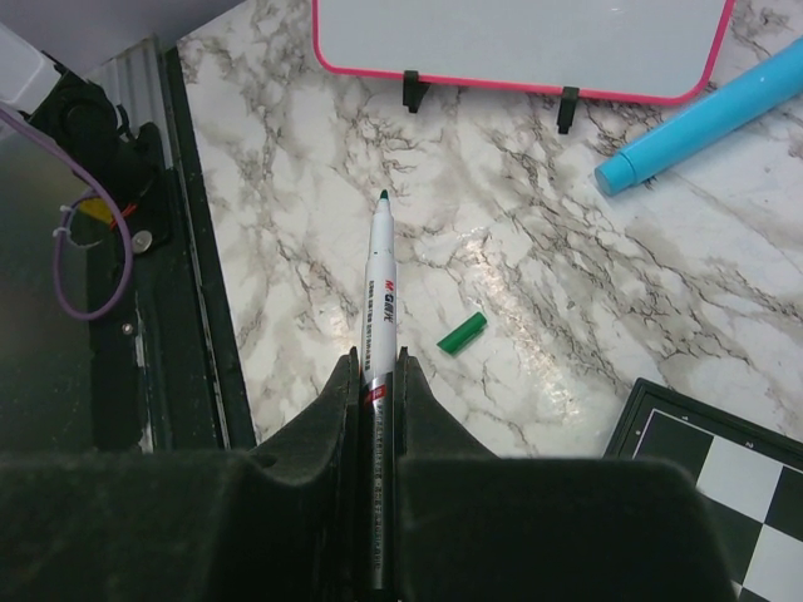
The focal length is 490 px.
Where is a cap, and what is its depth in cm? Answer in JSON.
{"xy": [469, 329], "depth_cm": 37.9}
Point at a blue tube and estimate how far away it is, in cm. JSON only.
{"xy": [773, 80], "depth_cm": 35.9}
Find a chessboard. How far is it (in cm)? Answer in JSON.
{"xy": [745, 467], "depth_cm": 28.2}
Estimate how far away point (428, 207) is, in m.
0.447
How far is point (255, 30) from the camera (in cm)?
64.4
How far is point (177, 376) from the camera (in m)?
0.456
